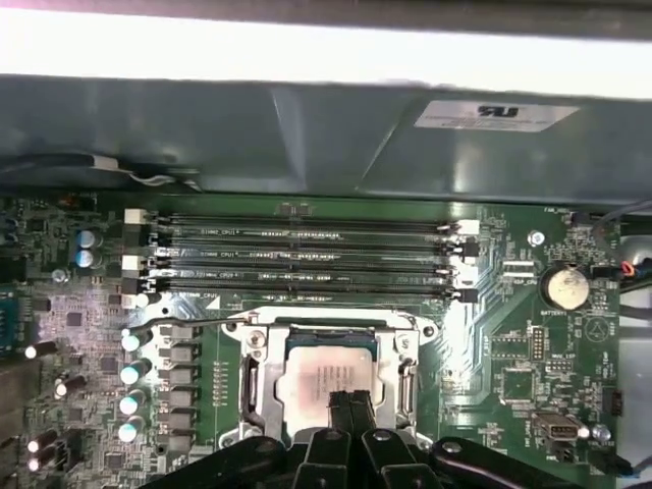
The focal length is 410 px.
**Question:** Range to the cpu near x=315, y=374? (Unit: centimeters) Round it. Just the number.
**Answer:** 19

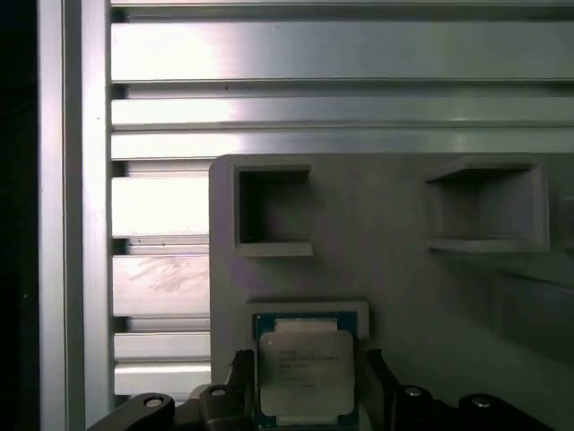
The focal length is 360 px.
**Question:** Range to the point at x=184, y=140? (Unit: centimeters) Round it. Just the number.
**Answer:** 18

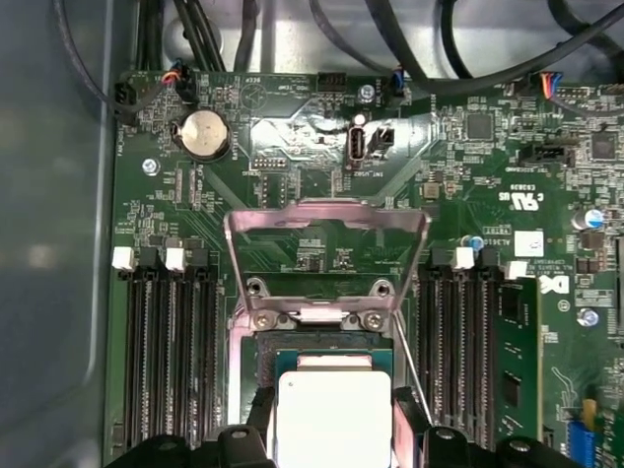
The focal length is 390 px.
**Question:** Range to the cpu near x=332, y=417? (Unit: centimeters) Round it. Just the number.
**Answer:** 15

